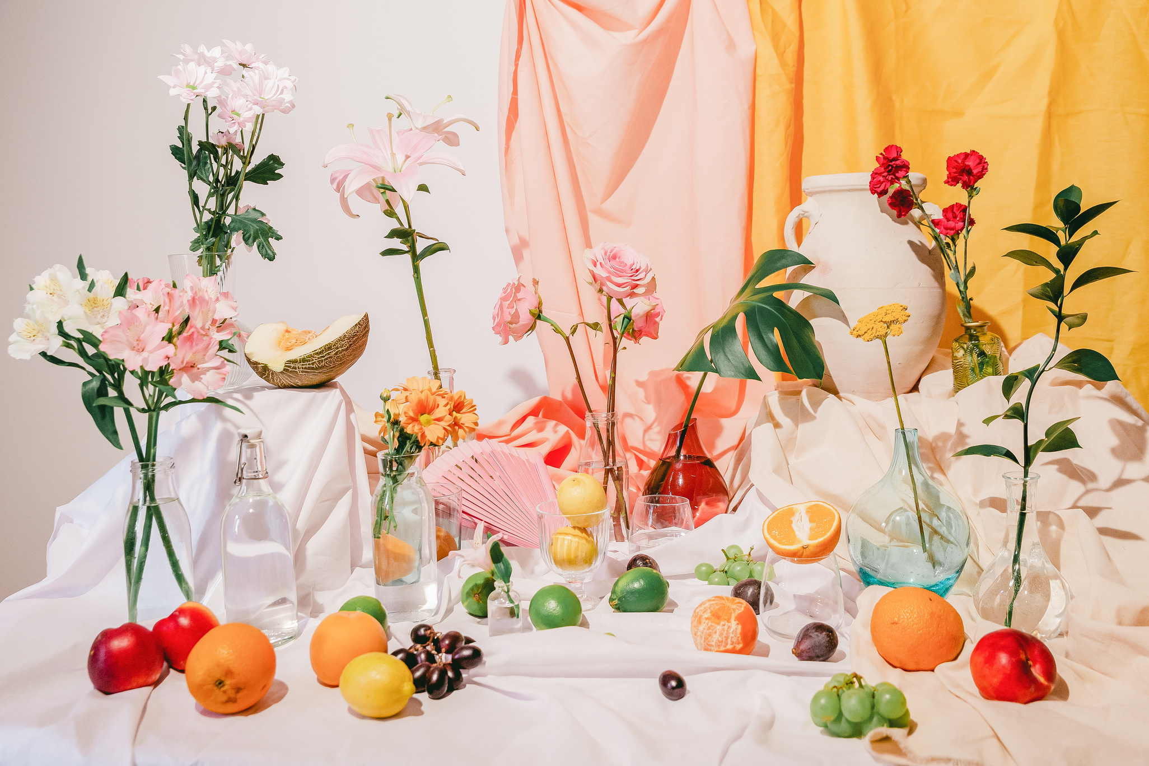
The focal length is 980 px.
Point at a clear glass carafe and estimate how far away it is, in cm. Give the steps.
Location: (258, 550)
Endpoints: (245, 431), (272, 644)
Span in pixels = sqrt((272 - 245)**2 + (644 - 431)**2) = 215 px
True span ~ 21.3 cm
Distance from the camera = focal length * true span / span in pixels = 980 * 21.3 / 215 = 97.1 cm
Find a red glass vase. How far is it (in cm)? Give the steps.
Location: (690, 476)
Endpoints: (667, 437), (714, 515)
Span in pixels = sqrt((714 - 667)**2 + (515 - 437)**2) = 91 px
True span ~ 11.8 cm
Distance from the camera = focal length * true span / span in pixels = 980 * 11.8 / 91 = 127.1 cm
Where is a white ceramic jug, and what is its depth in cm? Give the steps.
Location: (867, 281)
Endpoints: (839, 173), (890, 396)
Span in pixels = sqrt((890 - 839)**2 + (396 - 173)**2) = 229 px
True span ~ 29.0 cm
Distance from the camera = focal length * true span / span in pixels = 980 * 29.0 / 229 = 124.1 cm
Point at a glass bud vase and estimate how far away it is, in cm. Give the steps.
Location: (1028, 572)
Endpoints: (1017, 472), (1027, 632)
Span in pixels = sqrt((1027 - 1017)**2 + (632 - 472)**2) = 160 px
True span ~ 15.3 cm
Distance from the camera = focal length * true span / span in pixels = 980 * 15.3 / 160 = 93.7 cm
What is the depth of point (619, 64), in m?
1.454
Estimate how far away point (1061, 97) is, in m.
1.361
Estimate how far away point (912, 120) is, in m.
1.444
